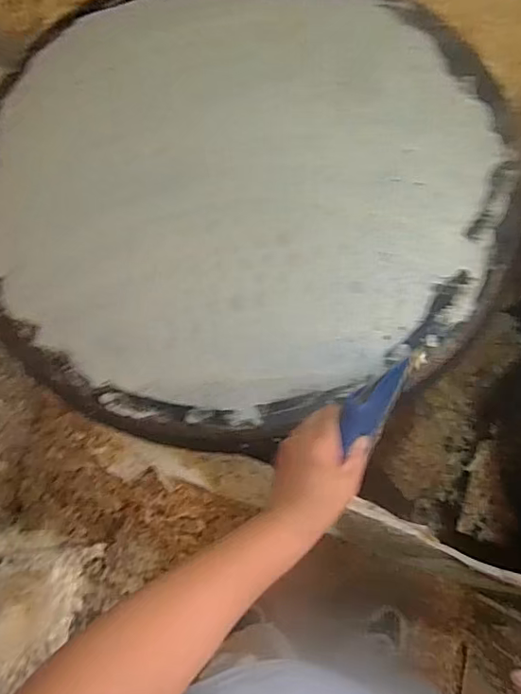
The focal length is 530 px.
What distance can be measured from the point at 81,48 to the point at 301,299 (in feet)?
1.369

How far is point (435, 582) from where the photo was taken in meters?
1.105

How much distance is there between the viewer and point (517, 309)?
44.72 inches

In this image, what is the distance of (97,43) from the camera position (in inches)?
26.37

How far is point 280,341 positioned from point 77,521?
2.720ft

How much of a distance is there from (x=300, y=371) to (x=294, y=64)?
0.374 meters

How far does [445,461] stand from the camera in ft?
3.392

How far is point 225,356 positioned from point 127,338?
10.4 centimetres

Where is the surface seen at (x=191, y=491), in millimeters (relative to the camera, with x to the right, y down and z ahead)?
(-146, 317, 1138)

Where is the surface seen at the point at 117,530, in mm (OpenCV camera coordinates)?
(-302, 400, 1135)

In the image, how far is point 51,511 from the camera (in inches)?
45.07

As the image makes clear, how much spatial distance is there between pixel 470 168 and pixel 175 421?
0.417m

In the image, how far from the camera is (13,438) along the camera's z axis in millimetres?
1135

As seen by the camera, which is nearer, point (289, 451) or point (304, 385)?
point (289, 451)

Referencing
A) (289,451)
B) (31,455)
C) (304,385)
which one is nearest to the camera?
(289,451)

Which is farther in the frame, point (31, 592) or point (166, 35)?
point (31, 592)

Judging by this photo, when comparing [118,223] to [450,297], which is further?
[118,223]

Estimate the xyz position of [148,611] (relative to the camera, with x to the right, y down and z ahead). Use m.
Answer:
(-0.079, 0.191, 0.375)

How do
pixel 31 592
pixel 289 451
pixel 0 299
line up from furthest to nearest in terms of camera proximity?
pixel 31 592 > pixel 0 299 > pixel 289 451

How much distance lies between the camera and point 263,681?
445 mm

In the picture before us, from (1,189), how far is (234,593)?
0.503 m

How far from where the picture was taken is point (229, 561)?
39.9 cm

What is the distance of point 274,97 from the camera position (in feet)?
2.065
